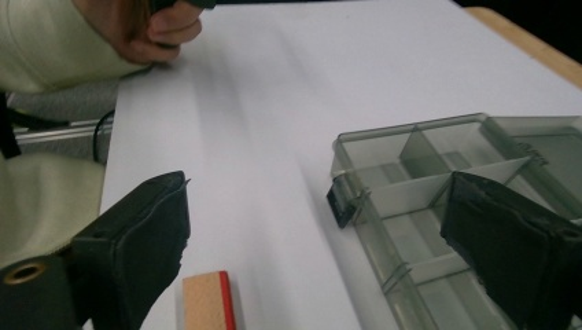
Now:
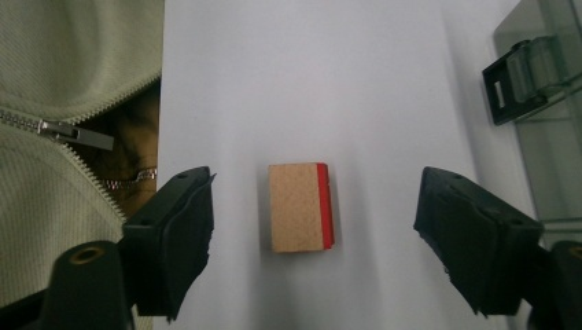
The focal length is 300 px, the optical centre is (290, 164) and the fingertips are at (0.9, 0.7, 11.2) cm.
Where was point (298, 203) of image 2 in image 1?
[206, 303]
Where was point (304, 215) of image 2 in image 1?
[210, 312]
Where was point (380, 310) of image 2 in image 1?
out of view
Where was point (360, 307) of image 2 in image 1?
out of view
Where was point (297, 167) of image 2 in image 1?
[204, 276]
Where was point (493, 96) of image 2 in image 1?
[334, 210]
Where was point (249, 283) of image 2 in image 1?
out of view
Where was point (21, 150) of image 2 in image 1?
out of view
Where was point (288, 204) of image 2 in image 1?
[198, 305]
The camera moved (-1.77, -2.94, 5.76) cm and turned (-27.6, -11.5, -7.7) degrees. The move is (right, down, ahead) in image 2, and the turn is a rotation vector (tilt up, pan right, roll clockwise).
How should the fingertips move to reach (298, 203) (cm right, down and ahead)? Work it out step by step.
Same point in image 1: (206, 303)
Lens distortion: small
With the camera's turn undone = (206, 303) rotated by (27.6, 11.5, 7.7) degrees = (267, 141)
Parallax in y = 141 - 203 = -62 px
Pixels from centre = 141 - 164 = -23 px
Depth = (focal length * move down - pixels from centre * move ahead) / parallax = (300 * (-2.94) - (-23) * 5.76) / (-62) = (-882 - (-132.48)) / (-62) = -749.52 / (-62) = 12.1 cm
Right of the camera = (x - centre x) * depth / focal length = (298 - 290) * 12.1 / 300 = 0.3 cm
Down from the camera = (y - centre y) * depth / focal length = (203 - 164) * 12.1 / 300 = 1.6 cm
From the fingertips = (right, down, depth) - fingertips = (0.3, 1.6, 12.1) - (0.9, 0.7, 11.2) = (-0.6, 0.9, 0.9) cm
Between the fingers? maybe
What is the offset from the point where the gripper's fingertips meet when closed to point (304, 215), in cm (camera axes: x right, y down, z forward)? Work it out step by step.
Same point in image 1: (210, 312)
Lens distortion: small
With the camera's turn undone = (210, 312) rotated by (27.6, 11.5, 7.7) degrees = (270, 148)
Parallax in y = 148 - 215 = -67 px
Pixels from centre = 148 - 164 = -16 px
Depth = (focal length * move down - pixels from centre * move ahead) / parallax = (300 * (-2.94) - (-16) * 5.76) / (-67) = (-882 - (-92.16)) / (-67) = -789.84 / (-67) = 11.8 cm
Right of the camera = (x - centre x) * depth / focal length = (304 - 290) * 11.8 / 300 = 0.6 cm
Down from the camera = (y - centre y) * depth / focal length = (215 - 164) * 11.8 / 300 = 2.0 cm
From the fingertips = (right, down, depth) - fingertips = (0.6, 2.0, 11.8) - (0.9, 0.7, 11.2) = (-0.3, 1.3, 0.6) cm
Between the fingers? maybe
